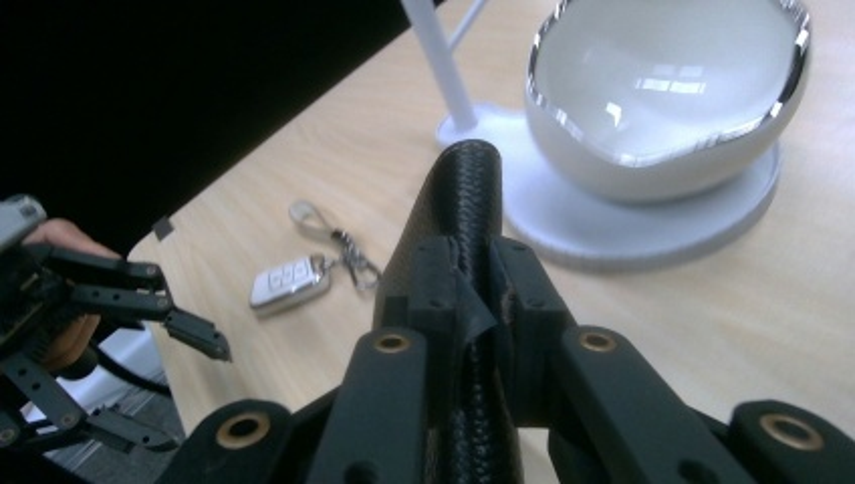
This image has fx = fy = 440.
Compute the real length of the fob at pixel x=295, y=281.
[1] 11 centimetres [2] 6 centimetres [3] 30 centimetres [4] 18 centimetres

2

